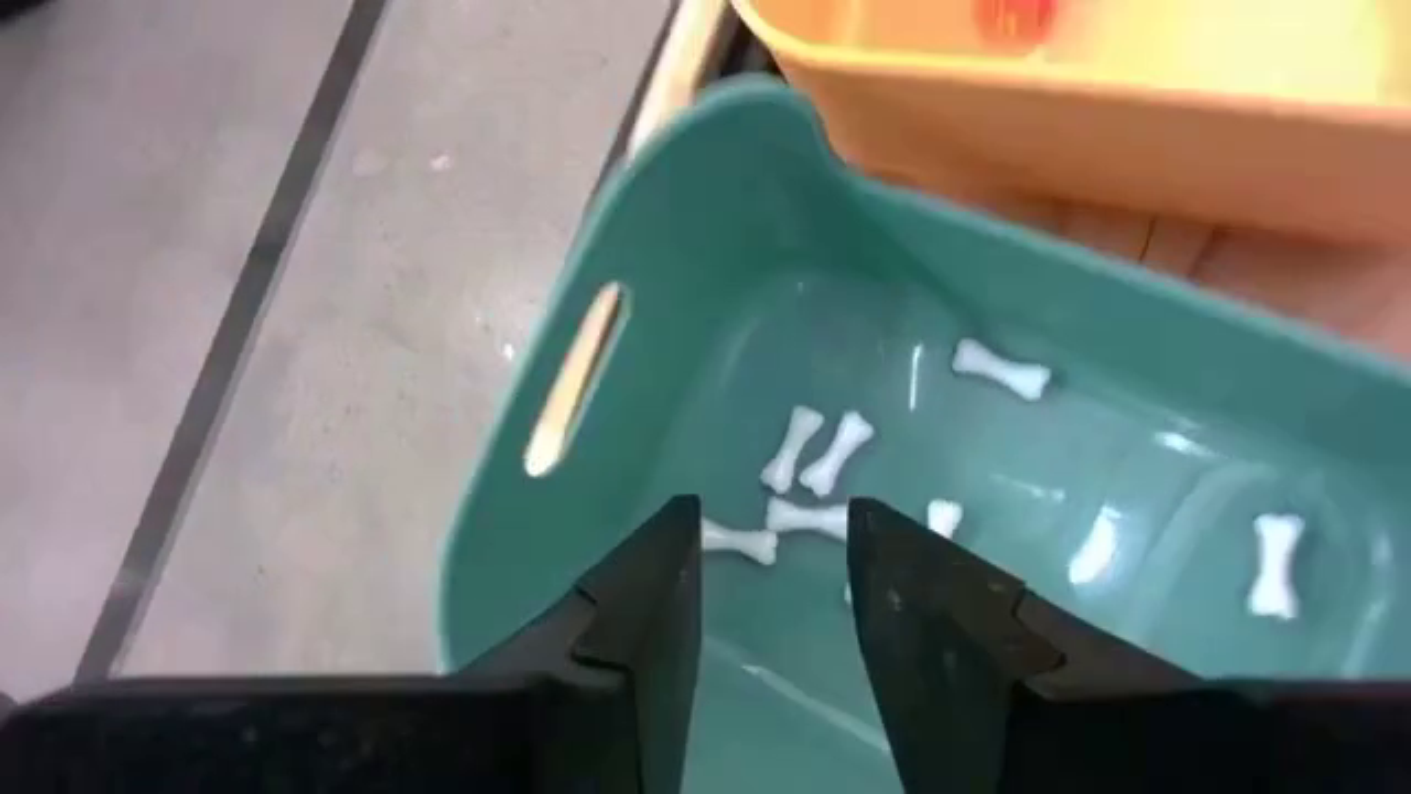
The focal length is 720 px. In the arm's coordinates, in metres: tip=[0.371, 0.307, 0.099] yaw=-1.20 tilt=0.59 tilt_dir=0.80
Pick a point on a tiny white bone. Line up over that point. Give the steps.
Tiny white bone: at (752, 543)
Going straight down, the gripper lands at: (841, 532)
Error right in the image: about -0.025 m
Error up in the image: about -0.003 m
Image right, in the arm's axes = (cos(yaw), sin(yaw)) = (cos(-1.20), sin(-1.20)) = (0.362, -0.932)
Image up, in the arm's axes = (-sin(yaw), cos(yaw)) = (0.932, 0.362)
Move = error right * image right + error up * image up = -0.025 * (0.362, -0.932) + (-0.003) * (0.932, 0.362) = (-0.012, 0.022) m
New position = tip + move = (0.371, 0.307) + (-0.012, 0.022) = (0.359, 0.329) m
Distance to move = sqrt((-0.012)^2 + 0.022^2) = 0.025 m
Already lined up (within 0.02 m)? 0.025 >= 0.02, so no
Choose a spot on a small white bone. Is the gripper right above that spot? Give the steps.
Small white bone: at (1021, 376)
Going straight down, the gripper lands at: (841, 532)
Error right in the image: about 0.049 m
Error up in the image: about 0.041 m
Image right, in the arm's axes = (cos(yaw), sin(yaw)) = (cos(-1.20), sin(-1.20)) = (0.362, -0.932)
Image up, in the arm's axes = (-sin(yaw), cos(yaw)) = (0.932, 0.362)
Move = error right * image right + error up * image up = 0.049 * (0.362, -0.932) + 0.041 * (0.932, 0.362) = (0.056, -0.031) m
New position = tip + move = (0.371, 0.307) + (0.056, -0.031) = (0.427, 0.276) m
Distance to move = sqrt(0.056^2 + (-0.031)^2) = 0.064 m
Lined up (within 0.02 m)? 0.064 >= 0.02, so no
